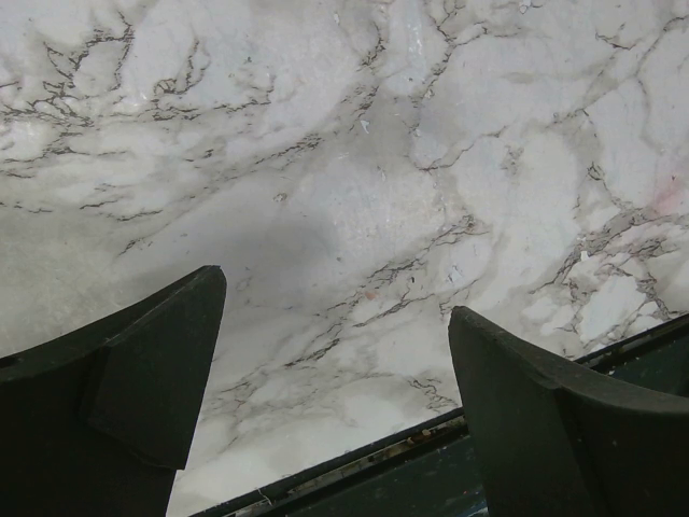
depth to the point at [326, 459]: 23.7 centimeters
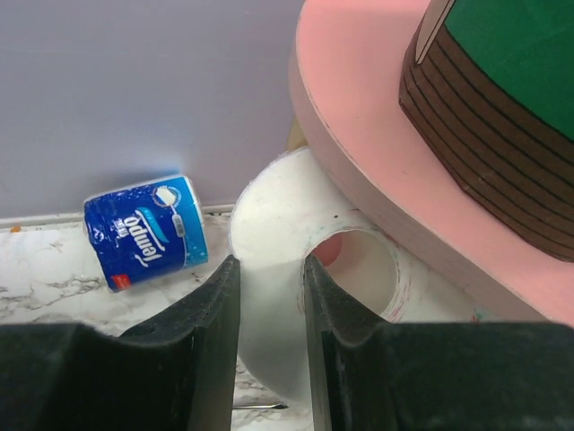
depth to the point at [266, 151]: 42.4 centimeters
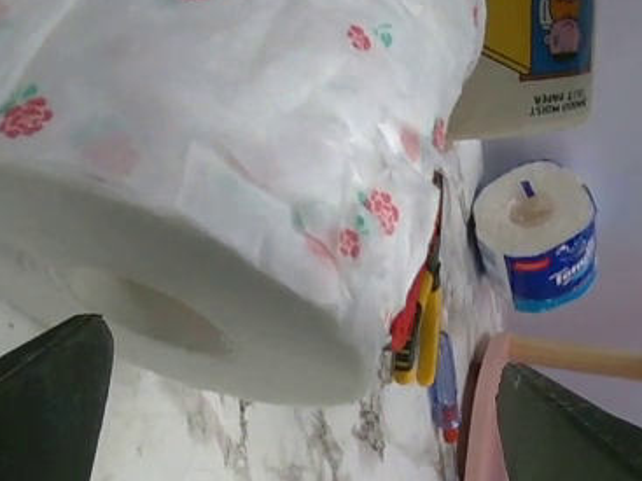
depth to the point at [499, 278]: 65.9 centimeters
